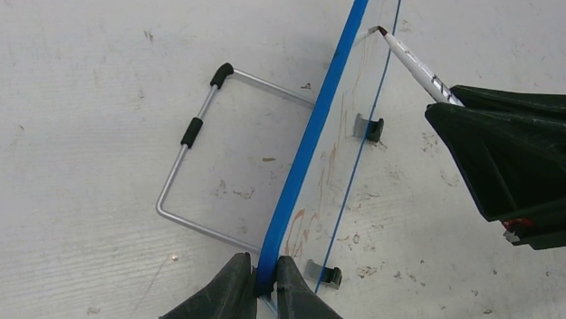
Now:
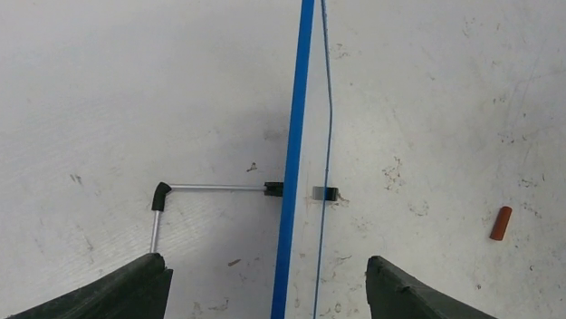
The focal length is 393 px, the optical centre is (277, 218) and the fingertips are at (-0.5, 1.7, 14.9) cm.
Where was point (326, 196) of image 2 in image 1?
[368, 132]
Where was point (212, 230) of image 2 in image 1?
[256, 124]
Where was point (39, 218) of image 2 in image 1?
[104, 55]
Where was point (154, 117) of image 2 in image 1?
[233, 14]
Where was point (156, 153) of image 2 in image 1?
[225, 43]
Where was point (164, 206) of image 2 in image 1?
[221, 85]
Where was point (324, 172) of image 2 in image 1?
[371, 107]
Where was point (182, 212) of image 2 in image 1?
[234, 98]
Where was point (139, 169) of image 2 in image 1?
[206, 49]
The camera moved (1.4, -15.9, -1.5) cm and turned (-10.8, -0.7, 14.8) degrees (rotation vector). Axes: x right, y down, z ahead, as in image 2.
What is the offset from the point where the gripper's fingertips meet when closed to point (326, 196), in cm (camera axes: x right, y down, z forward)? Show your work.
Same point in image 1: (368, 132)
Lens distortion: small
Without the rotation = (368, 132) rotated by (10.8, 0.7, -14.8) degrees = (343, 27)
Shift in y = 27 - 196 = -169 px
Pixels from centre = 27 - 218 = -191 px
Depth = (focal length * move down - pixels from centre * move ahead) / shift = (393 * (-15.9) - (-191) * (-1.5)) / (-169) = (-6248.7 - 286.5) / (-169) = -6535.2 / (-169) = 38.7 cm
Right of the camera = (x - centre x) * depth / focal length = (326 - 277) * 38.7 / 393 = 4.8 cm
Down from the camera = (y - centre y) * depth / focal length = (196 - 218) * 38.7 / 393 = -2.2 cm
From the fingertips = (right, down, depth) - fingertips = (4.8, -2.2, 38.7) - (-0.5, 1.7, 14.9) = (5.3, -3.9, 23.8) cm
Between the fingers? no
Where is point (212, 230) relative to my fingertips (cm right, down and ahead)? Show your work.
Same point in image 1: (256, 124)
Lens distortion: small
Without the rotation = (256, 124) rotated by (10.8, 0.7, -14.8) degrees = (225, 51)
Shift in y = 51 - 230 = -179 px
Pixels from centre = 51 - 218 = -167 px
Depth = (focal length * move down - pixels from centre * move ahead) / shift = (393 * (-15.9) - (-167) * (-1.5)) / (-179) = (-6248.7 - 250.5) / (-179) = -6499.2 / (-179) = 36.3 cm
Right of the camera = (x - centre x) * depth / focal length = (212 - 277) * 36.3 / 393 = -6.0 cm
Down from the camera = (y - centre y) * depth / focal length = (230 - 218) * 36.3 / 393 = 1.1 cm
From the fingertips = (right, down, depth) - fingertips = (-6.0, 1.1, 36.3) - (-0.5, 1.7, 14.9) = (-5.5, -0.6, 21.4) cm
Between the fingers? no
